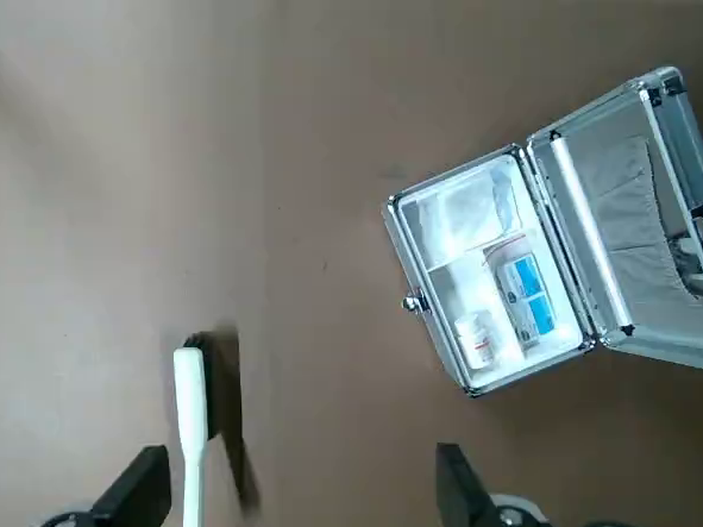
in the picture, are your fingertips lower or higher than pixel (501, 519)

Higher.

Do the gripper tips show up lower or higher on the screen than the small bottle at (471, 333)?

Lower.

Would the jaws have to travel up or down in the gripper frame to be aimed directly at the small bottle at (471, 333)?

Down.

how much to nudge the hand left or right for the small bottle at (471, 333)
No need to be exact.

Right by 17 cm.

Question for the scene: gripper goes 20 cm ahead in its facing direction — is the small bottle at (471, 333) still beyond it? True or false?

True.

